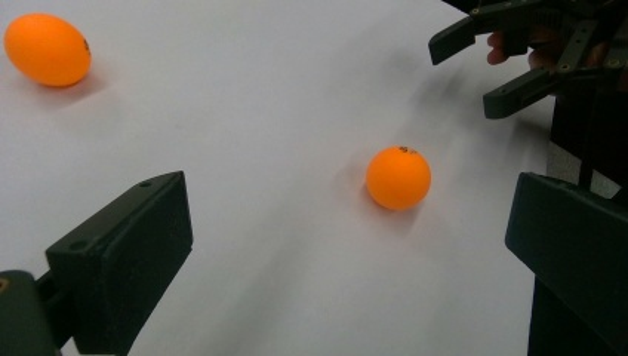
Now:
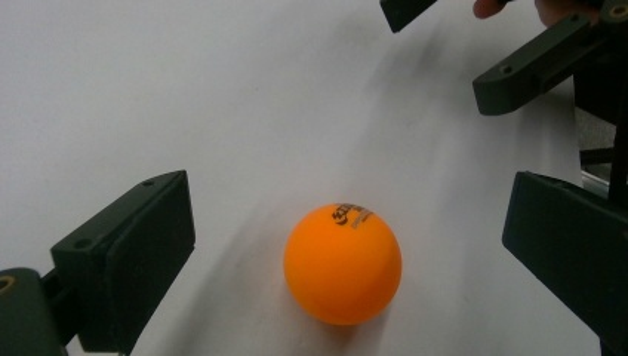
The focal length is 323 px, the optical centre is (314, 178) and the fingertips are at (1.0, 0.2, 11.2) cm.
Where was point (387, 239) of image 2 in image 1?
[425, 165]
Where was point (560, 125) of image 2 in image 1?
[537, 147]
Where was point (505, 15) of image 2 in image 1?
[507, 65]
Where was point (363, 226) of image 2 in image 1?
[414, 154]
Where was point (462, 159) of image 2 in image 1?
[467, 154]
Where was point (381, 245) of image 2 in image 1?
[421, 167]
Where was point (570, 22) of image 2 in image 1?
[540, 70]
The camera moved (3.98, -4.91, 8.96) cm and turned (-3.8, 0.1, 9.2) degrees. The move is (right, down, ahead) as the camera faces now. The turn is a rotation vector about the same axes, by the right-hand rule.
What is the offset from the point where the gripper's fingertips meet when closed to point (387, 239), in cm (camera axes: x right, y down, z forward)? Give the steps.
Match in image 1: (425, 165)
Lens distortion: small
Without the rotation = (425, 165) rotated by (3.8, -0.1, -9.2) degrees = (420, 126)
Shift in y = 126 - 239 = -113 px
Pixels from centre = 126 - 178 = -52 px
Depth = (focal length × move down - pixels from centre × move ahead) / shift = (323 × (-4.91) - (-52) × 8.96) / (-113) = (-1585.93 - (-465.92)) / (-113) = -1120.01 / (-113) = 9.9 cm
Right of the camera = (x - centre x) × depth / focal length = (387 - 314) × 9.9 / 323 = 2.2 cm
Down from the camera = (y - centre y) × depth / focal length = (239 - 178) × 9.9 / 323 = 1.9 cm
Offset = (right, down, depth) - fingertips = (2.2, 1.9, 9.9) - (1.0, 0.2, 11.2) = (1.2, 1.7, -1.3) cm
Between the fingers? maybe
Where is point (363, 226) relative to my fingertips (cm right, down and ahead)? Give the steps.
Match in image 1: (414, 154)
Lens distortion: small
Without the rotation = (414, 154) rotated by (3.8, -0.1, -9.2) degrees = (407, 117)
Shift in y = 117 - 226 = -109 px
Pixels from centre = 117 - 178 = -61 px
Depth = (focal length × move down - pixels from centre × move ahead) / shift = (323 × (-4.91) - (-61) × 8.96) / (-109) = (-1585.93 - (-546.56)) / (-109) = -1039.37 / (-109) = 9.5 cm
Right of the camera = (x - centre x) × depth / focal length = (363 - 314) × 9.5 / 323 = 1.4 cm
Down from the camera = (y - centre y) × depth / focal length = (226 - 178) × 9.5 / 323 = 1.4 cm
Offset = (right, down, depth) - fingertips = (1.4, 1.4, 9.5) - (1.0, 0.2, 11.2) = (0.4, 1.2, -1.7) cm
Between the fingers? yes
